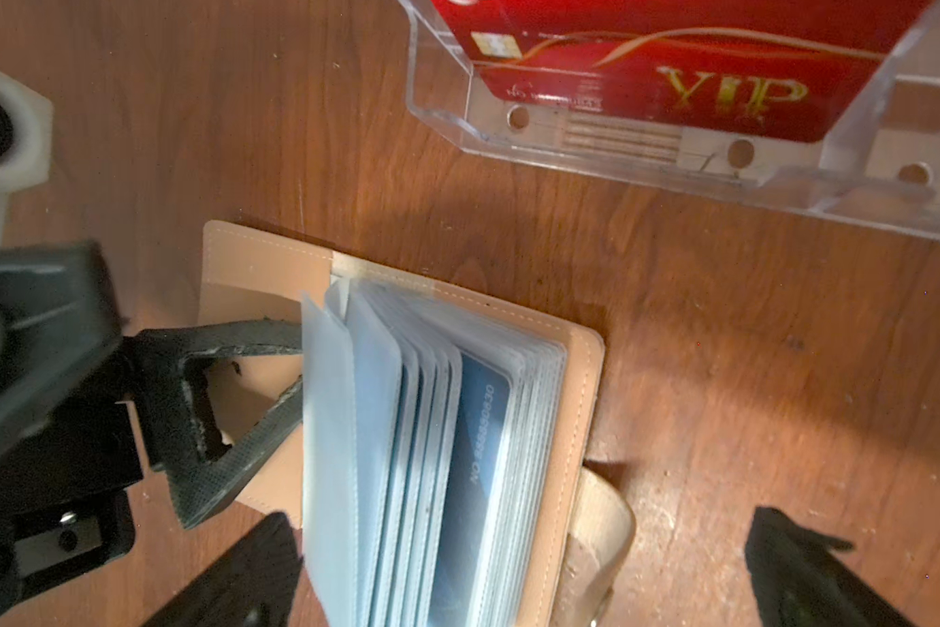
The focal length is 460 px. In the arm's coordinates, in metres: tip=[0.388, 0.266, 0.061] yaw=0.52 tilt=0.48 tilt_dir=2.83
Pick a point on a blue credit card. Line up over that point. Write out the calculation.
Blue credit card: at (482, 399)
Going straight down, the gripper lands at: (576, 446)
Gap right in the image ≈ -0.020 m
Gap up in the image ≈ 0.019 m
Image right, in the arm's axes = (cos(yaw), sin(yaw)) = (cos(0.52), sin(0.52)) = (0.868, 0.497)
Image up, in the arm's axes = (-sin(yaw), cos(yaw)) = (-0.497, 0.868)
Move = gap right × image right + gap up × image up = -0.020 × (0.868, 0.497) + 0.019 × (-0.497, 0.868) = (-0.027, 0.007) m
Target = tip + move = (0.388, 0.266) + (-0.027, 0.007) = (0.361, 0.273) m
Distance to move = √((-0.027)² + 0.007²) = 0.028 m
Lined up already (within 0.02 m)? 0.028 ≥ 0.02, so no
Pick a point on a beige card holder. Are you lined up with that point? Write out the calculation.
Beige card holder: at (259, 268)
Going straight down, the gripper lands at: (576, 446)
Gap right in the image ≈ -0.128 m
Gap up in the image ≈ 0.044 m
Image right, in the arm's axes = (cos(yaw), sin(yaw)) = (cos(0.52), sin(0.52)) = (0.868, 0.497)
Image up, in the arm's axes = (-sin(yaw), cos(yaw)) = (-0.497, 0.868)
Move = gap right × image right + gap up × image up = -0.128 × (0.868, 0.497) + 0.044 × (-0.497, 0.868) = (-0.133, -0.025) m
Target = tip + move = (0.388, 0.266) + (-0.133, -0.025) = (0.255, 0.241) m
Distance to move = √((-0.133)² + (-0.025)²) = 0.135 m
Lined up (within 0.02 m)? 0.135 ≥ 0.02, so no
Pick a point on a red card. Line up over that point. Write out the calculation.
Red card: at (727, 43)
Going straight down, the gripper lands at: (576, 446)
Gap right in the image ≈ 0.034 m
Gap up in the image ≈ 0.091 m
Image right, in the arm's axes = (cos(yaw), sin(yaw)) = (cos(0.52), sin(0.52)) = (0.868, 0.497)
Image up, in the arm's axes = (-sin(yaw), cos(yaw)) = (-0.497, 0.868)
Move = gap right × image right + gap up × image up = 0.034 × (0.868, 0.497) + 0.091 × (-0.497, 0.868) = (-0.016, 0.096) m
Target = tip + move = (0.388, 0.266) + (-0.016, 0.096) = (0.372, 0.362) m
Distance to move = √((-0.016)² + 0.096²) = 0.097 m
Lined up already (within 0.02 m)? 0.097 ≥ 0.02, so no
